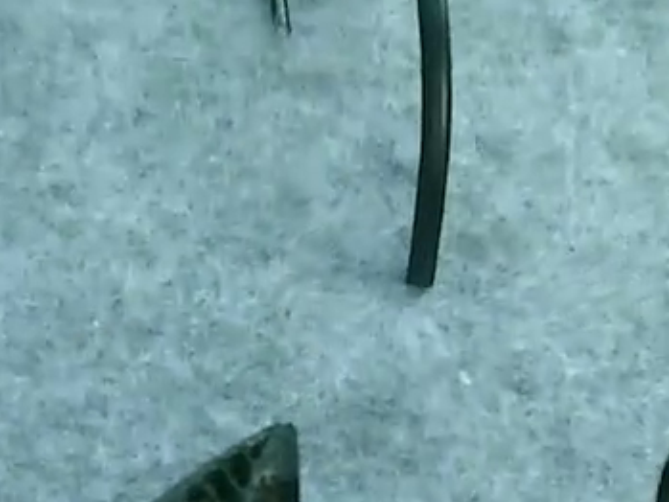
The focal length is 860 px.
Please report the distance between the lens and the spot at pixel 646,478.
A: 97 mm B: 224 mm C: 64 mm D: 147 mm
D
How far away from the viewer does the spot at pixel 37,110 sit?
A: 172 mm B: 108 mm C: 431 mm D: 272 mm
A
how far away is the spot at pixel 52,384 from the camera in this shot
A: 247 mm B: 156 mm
B
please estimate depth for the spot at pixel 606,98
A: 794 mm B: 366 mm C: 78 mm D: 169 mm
D
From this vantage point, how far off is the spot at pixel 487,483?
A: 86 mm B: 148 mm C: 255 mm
B
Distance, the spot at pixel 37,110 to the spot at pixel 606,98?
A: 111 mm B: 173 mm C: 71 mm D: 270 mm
A
